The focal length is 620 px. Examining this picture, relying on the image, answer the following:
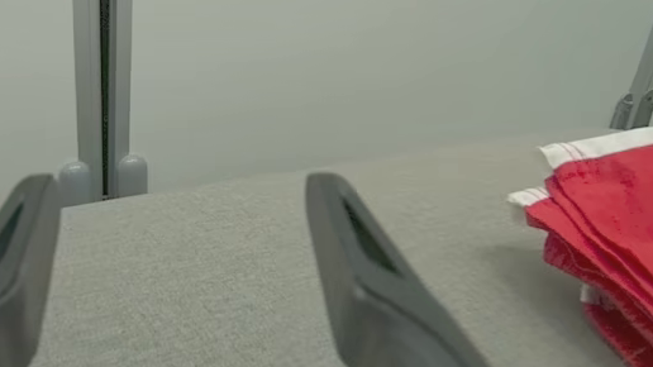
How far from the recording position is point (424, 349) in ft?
0.252

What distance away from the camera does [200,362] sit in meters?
0.281

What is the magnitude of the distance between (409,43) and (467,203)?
0.478m

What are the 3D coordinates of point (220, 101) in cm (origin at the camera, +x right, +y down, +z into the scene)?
(-13.1, -10.0, 77.8)

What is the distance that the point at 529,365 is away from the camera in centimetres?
32.0

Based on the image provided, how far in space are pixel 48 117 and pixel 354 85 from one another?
419 millimetres

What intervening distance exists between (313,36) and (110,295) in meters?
0.563

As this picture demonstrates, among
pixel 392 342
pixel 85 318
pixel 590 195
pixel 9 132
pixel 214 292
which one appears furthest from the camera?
pixel 9 132

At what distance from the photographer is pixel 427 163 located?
1.777 feet

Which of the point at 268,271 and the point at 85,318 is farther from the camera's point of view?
the point at 268,271

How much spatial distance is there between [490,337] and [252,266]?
0.122 m

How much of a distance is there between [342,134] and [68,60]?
41.1 centimetres

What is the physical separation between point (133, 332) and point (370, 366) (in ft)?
0.761

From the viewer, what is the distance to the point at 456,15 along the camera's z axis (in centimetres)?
93.1

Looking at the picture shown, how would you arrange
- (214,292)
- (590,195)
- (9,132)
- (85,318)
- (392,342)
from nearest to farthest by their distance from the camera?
(392,342) → (85,318) → (214,292) → (590,195) → (9,132)

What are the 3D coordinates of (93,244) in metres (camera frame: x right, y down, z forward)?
(-0.137, 0.038, 0.359)

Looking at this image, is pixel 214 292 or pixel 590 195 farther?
pixel 590 195

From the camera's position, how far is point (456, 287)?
0.368 m

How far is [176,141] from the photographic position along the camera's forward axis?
30.25 inches

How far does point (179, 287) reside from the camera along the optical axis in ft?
1.072

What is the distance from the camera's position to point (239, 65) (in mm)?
769

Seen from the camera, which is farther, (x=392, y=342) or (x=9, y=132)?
(x=9, y=132)

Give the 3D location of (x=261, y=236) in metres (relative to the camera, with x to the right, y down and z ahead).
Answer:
(-0.040, 0.033, 0.387)
